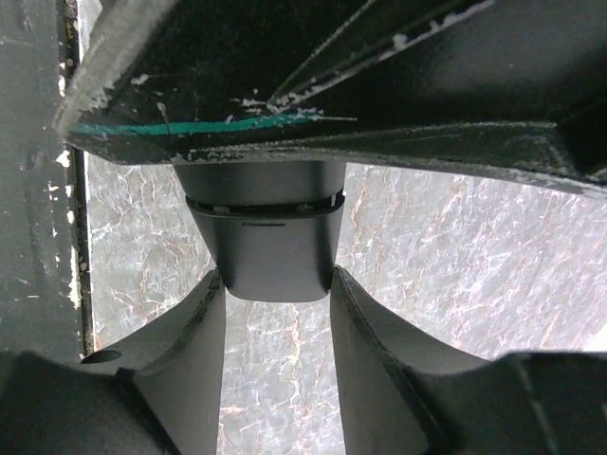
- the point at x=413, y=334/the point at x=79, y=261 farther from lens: The point at x=79, y=261
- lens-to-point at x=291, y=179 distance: 9.0cm
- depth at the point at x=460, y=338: 46.3cm
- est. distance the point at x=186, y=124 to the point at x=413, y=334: 6.1cm
